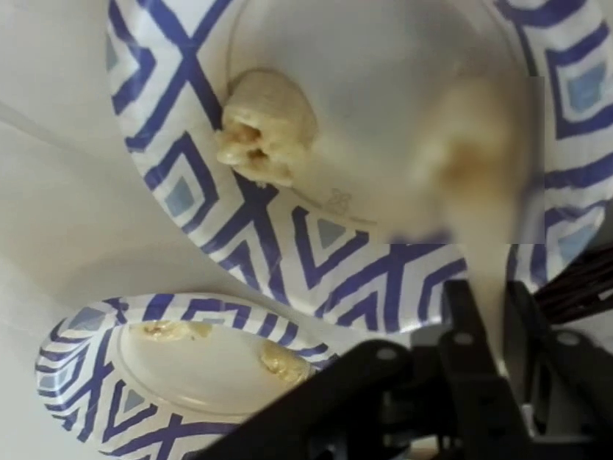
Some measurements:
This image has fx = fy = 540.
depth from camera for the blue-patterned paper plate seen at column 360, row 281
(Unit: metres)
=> approximately 0.208 metres
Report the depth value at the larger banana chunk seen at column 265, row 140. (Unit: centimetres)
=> approximately 17.9 centimetres
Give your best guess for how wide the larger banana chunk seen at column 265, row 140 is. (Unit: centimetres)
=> approximately 3.1 centimetres
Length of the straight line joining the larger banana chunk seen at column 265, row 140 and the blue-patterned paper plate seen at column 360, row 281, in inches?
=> approximately 2.5 inches
